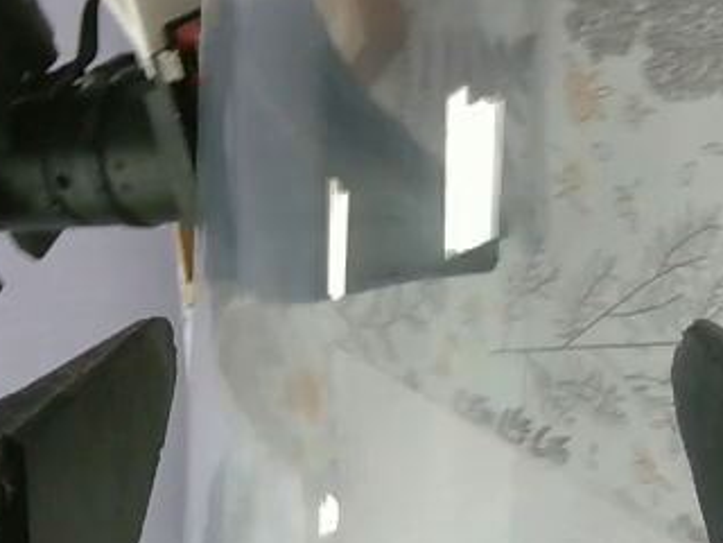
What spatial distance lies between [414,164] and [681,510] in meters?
0.153

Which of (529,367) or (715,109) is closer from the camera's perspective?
(715,109)

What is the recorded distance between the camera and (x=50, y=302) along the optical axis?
90.2 centimetres

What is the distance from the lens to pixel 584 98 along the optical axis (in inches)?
11.09

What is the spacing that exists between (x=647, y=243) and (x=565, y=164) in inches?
1.82

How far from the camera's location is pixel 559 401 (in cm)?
31.2

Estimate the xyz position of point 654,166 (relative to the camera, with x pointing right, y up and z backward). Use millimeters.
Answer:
(87, 31, -255)

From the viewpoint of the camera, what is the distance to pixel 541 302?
12.46 inches

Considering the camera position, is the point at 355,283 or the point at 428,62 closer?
the point at 355,283

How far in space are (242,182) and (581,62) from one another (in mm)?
118

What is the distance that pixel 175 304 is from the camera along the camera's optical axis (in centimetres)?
94.8

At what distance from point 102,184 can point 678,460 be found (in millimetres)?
218

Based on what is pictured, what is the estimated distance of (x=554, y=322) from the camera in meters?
0.310

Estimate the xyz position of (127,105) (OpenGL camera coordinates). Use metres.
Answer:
(-0.082, 0.059, -0.317)

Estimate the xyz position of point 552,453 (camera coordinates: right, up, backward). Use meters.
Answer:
(0.069, -0.066, -0.319)

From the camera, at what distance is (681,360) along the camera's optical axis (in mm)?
144

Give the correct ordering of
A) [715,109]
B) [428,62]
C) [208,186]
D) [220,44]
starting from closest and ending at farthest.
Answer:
[715,109] < [220,44] < [208,186] < [428,62]

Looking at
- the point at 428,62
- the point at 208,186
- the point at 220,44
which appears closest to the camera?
the point at 220,44

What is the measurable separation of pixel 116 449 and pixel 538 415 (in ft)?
0.728

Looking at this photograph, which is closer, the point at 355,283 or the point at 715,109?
the point at 715,109

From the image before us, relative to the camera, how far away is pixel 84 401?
11.6 centimetres

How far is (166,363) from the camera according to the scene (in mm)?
151

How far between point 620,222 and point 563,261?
1.31 inches
